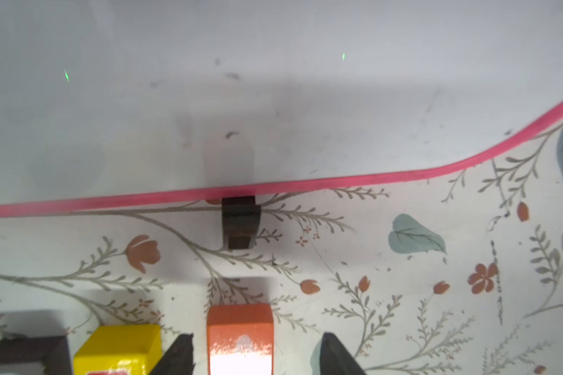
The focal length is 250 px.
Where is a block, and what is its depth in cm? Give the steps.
Position in the image: (241, 324)
Endpoints: (207, 347), (273, 345)
Size in pixels = √((273 − 207)² + (347 − 345)²) = 66 px
Actual size ≈ 2.7 cm
Depth = focal length × actual size / size in pixels = 250 × 2.7 / 66 = 10.2 cm
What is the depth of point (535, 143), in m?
0.12
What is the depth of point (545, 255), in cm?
12.9
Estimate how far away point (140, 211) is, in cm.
11.1
